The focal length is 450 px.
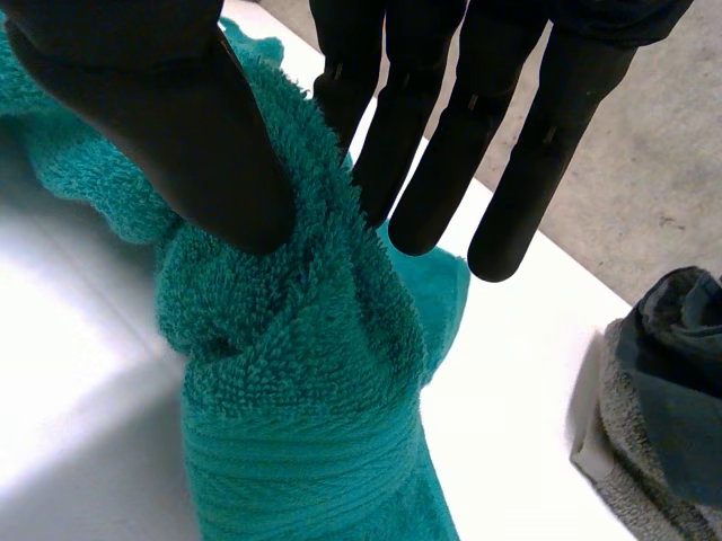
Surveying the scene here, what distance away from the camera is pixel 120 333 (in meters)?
0.177

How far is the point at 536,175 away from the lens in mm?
121

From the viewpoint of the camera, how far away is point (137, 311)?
0.613 feet

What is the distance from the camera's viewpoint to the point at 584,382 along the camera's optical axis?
348 millimetres

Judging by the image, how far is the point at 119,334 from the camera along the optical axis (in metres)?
0.176

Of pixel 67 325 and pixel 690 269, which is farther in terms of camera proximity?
pixel 690 269

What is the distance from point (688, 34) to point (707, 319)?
38.1 cm

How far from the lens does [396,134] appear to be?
131mm

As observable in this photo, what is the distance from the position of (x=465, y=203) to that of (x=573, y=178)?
0.550 feet

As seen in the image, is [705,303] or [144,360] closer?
[144,360]

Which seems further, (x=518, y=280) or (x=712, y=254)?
(x=712, y=254)

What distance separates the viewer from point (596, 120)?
0.545 metres

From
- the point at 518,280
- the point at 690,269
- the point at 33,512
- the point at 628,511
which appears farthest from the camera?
the point at 518,280

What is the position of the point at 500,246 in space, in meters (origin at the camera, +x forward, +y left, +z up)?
(0.125, -0.040, 0.006)

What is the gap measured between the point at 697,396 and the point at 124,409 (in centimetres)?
26.5

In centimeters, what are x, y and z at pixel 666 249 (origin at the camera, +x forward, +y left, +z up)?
(54.9, -38.5, 2.2)

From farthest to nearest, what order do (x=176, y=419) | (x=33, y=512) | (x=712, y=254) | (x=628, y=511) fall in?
(x=712, y=254)
(x=628, y=511)
(x=176, y=419)
(x=33, y=512)

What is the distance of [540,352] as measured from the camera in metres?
0.347

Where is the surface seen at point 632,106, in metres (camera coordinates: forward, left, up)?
(0.523, -0.327, 0.191)

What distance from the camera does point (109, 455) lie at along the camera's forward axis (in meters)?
0.144

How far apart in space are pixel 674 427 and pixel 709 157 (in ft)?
1.406

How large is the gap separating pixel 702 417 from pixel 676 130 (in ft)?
1.398

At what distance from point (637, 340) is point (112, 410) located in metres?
0.335
